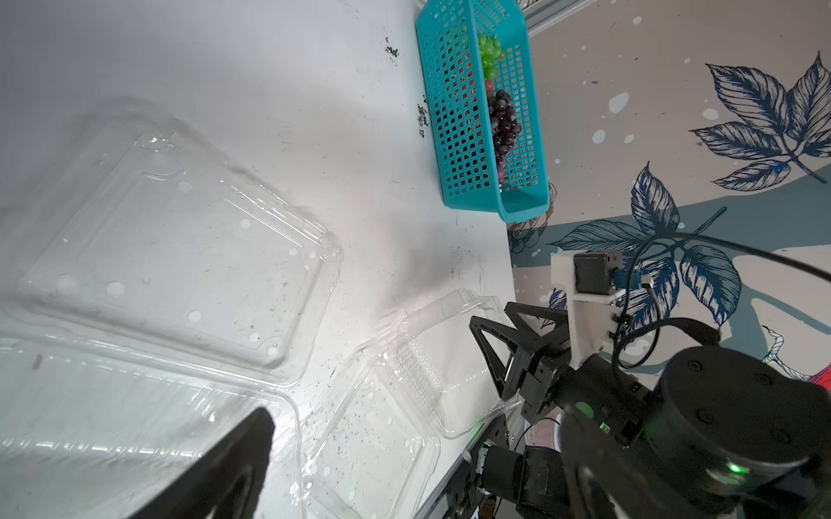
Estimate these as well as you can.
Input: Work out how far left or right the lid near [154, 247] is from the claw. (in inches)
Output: 6.8 inches left
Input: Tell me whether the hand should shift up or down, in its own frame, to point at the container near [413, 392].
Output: down
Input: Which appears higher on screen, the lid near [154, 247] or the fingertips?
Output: the lid near [154, 247]
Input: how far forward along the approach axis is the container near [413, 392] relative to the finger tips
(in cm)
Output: 20.0 centimetres
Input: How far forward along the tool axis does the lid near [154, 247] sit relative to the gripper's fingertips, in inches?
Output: 4.4 inches
